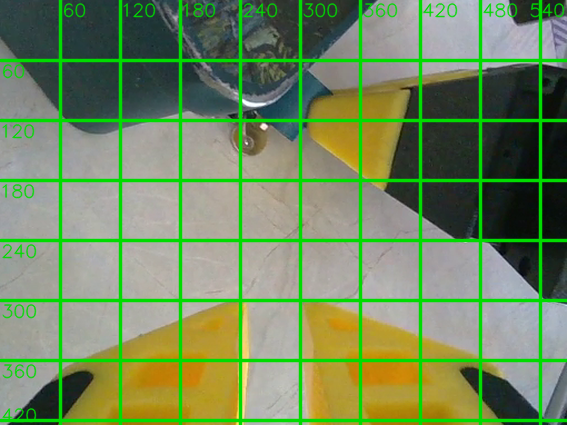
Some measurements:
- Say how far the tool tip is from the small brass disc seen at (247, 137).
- 3.7 inches
